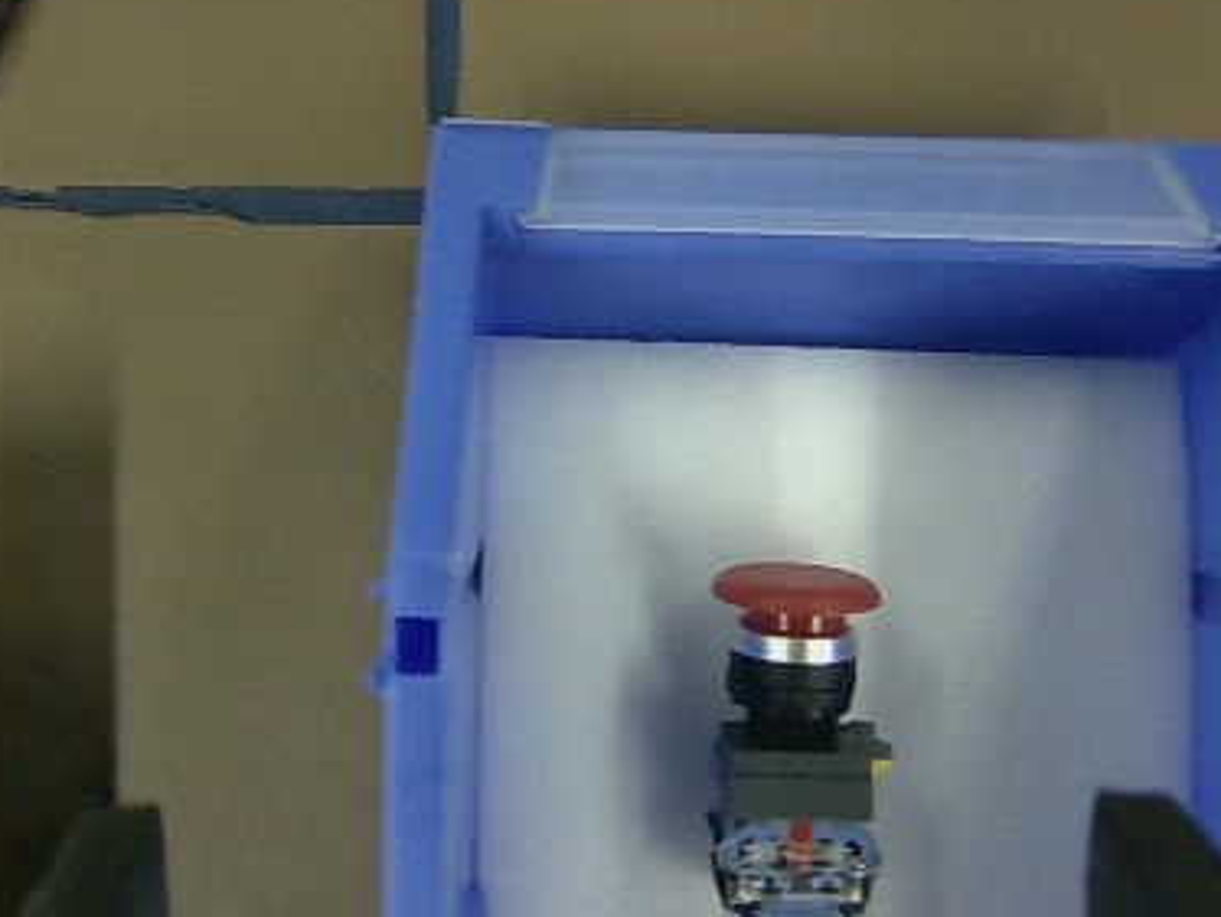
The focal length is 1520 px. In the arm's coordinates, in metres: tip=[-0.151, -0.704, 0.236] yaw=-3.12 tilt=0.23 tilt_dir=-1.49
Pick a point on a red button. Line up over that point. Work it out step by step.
Red button: at (785, 598)
Spot straight below the gripper: (572, 625)
Error right in the image ≈ 0.047 m
Error up in the image ≈ 0.009 m
Image right, in the arm's axes = (cos(yaw), sin(yaw)) = (cos(-3.12), sin(-3.12)) = (-1.000, -0.022)
Image up, in the arm's axes = (-sin(yaw), cos(yaw)) = (0.022, -1.000)
Move = error right × image right + error up × image up = 0.047 × (-1.000, -0.022) + 0.009 × (0.022, -1.000) = (-0.047, -0.010) m
Target = tip + move = (-0.151, -0.704) + (-0.047, -0.010) = (-0.198, -0.714) m
Distance to move = √((-0.047)² + (-0.010)²) = 0.048 m
Already lined up (within 0.02 m)? 0.048 ≥ 0.02, so no
